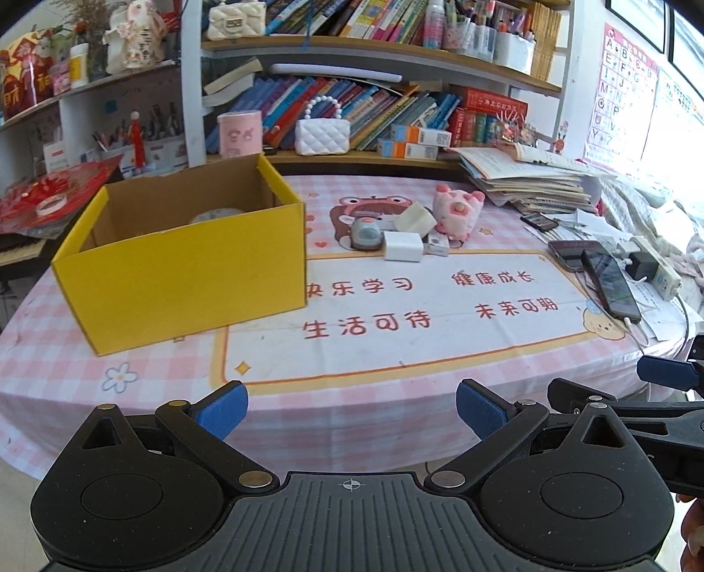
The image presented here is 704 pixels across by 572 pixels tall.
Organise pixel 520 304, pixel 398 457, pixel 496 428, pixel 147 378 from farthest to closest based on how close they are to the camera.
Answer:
pixel 520 304
pixel 398 457
pixel 147 378
pixel 496 428

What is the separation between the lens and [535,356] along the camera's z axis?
315 mm

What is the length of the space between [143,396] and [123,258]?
0.396ft

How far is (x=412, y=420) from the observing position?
0.288 meters

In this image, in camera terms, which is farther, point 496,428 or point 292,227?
point 292,227

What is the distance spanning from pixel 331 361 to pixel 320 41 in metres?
0.648

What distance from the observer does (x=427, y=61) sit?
2.073 feet

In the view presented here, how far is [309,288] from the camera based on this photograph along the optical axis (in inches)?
14.88

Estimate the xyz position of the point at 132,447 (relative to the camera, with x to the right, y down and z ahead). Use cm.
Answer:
(-5.4, 3.5, 6.2)

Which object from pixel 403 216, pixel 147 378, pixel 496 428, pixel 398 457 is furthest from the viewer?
pixel 403 216

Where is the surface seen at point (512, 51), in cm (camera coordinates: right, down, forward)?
(38.0, -60.4, 54.2)

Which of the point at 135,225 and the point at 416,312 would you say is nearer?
the point at 416,312

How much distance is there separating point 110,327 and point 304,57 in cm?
73.7

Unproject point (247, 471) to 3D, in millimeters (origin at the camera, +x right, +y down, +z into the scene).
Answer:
(-23, 36, 62)

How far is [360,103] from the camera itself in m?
0.693

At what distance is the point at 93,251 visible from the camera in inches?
8.14

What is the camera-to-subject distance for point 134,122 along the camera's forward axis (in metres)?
0.537

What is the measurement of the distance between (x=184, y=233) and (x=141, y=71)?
0.652 meters

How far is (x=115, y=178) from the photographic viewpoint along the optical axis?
1.934 feet

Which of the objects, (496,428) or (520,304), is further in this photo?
(520,304)

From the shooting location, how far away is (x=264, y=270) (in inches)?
11.71

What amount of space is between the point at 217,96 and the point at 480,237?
0.635 metres

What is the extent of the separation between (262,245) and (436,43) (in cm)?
69.8
